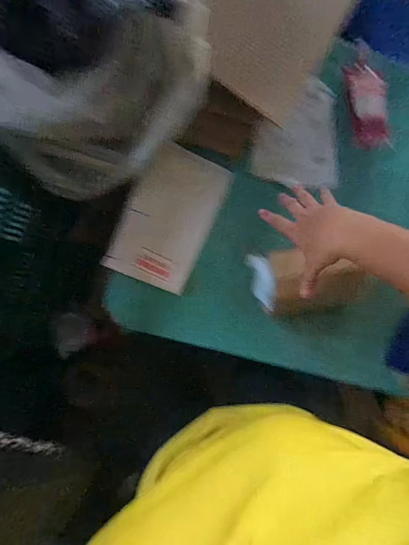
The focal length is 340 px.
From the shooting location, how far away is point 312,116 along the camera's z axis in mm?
653

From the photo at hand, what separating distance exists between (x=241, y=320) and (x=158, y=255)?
0.193 metres

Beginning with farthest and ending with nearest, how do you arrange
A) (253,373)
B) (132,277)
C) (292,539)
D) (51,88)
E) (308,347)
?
(253,373) → (308,347) → (132,277) → (51,88) → (292,539)

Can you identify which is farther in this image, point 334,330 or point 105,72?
point 334,330

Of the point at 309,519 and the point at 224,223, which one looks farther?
the point at 224,223

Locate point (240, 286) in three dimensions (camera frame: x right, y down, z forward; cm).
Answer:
(6.4, 2.4, 61.7)

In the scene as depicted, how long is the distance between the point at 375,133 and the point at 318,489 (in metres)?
0.626

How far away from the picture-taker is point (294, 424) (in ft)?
0.814

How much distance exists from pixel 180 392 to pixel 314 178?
0.553 meters

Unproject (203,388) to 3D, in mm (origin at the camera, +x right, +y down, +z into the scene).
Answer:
(-2, 265, 786)

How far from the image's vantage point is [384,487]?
7.21 inches

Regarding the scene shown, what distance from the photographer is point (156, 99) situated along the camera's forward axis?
1.503 ft

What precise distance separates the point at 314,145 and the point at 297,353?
39.3 centimetres

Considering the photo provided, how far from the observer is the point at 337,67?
632 millimetres

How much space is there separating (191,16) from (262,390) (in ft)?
2.103

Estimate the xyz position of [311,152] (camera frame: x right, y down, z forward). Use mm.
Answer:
(204, -229, 655)

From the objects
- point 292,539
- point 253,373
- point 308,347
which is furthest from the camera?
point 253,373

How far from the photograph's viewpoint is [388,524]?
164mm

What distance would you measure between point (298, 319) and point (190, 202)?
0.927ft

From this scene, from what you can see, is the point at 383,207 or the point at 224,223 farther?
the point at 383,207

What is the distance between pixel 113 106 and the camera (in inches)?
17.46

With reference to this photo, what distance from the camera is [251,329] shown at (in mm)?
627

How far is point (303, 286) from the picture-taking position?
47.9 cm
